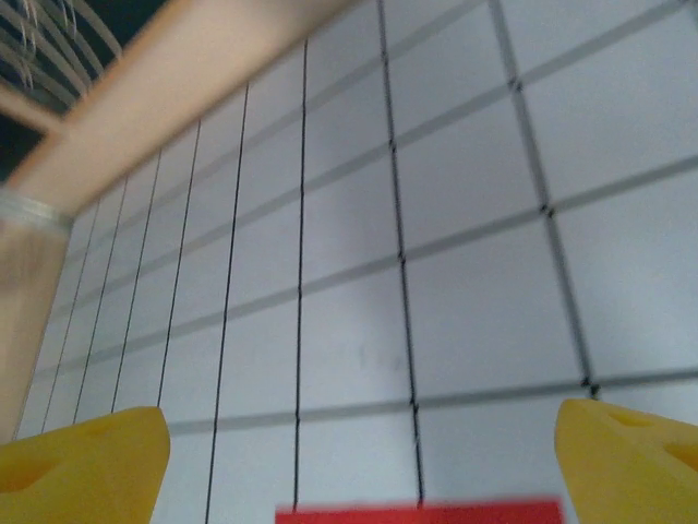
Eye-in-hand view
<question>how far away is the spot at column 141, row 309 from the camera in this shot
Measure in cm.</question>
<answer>52.9cm.</answer>
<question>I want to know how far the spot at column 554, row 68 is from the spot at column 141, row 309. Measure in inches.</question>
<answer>About 19.6in, straight-line.</answer>
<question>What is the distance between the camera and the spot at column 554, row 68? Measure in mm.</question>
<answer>Around 277mm.</answer>
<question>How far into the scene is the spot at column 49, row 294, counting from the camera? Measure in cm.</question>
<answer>Roughly 81.7cm from the viewpoint.</answer>
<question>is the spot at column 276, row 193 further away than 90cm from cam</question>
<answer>No</answer>
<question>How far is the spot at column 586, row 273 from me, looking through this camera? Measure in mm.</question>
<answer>Somewhere near 228mm.</answer>
